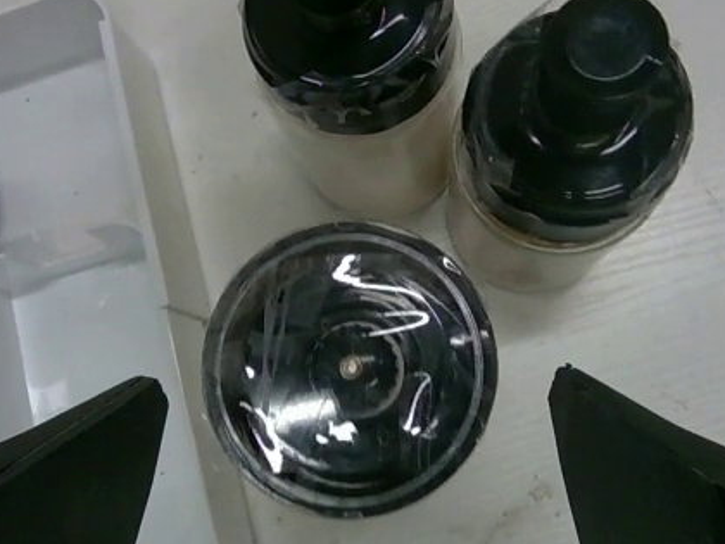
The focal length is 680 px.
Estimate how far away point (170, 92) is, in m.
0.298
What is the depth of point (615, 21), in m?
0.136
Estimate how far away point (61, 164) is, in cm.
29.6
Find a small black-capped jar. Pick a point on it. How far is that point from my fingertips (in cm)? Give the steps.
Where the fingertips would meet: at (354, 389), depth: about 14.9 cm
Small black-capped jar: at (346, 6), depth: about 16.0 cm
Forward = object depth - fingertip depth = 16.0 - 14.9 = 1.1 cm
Right of the fingertips: about -0.3 cm
Down from the fingertips: about -8.9 cm
Straight-line distance = sqrt(forward^2 + right^2 + down^2) = sqrt(1.1^2 + (-0.3)^2 + (-8.9)^2) = 9.0 cm
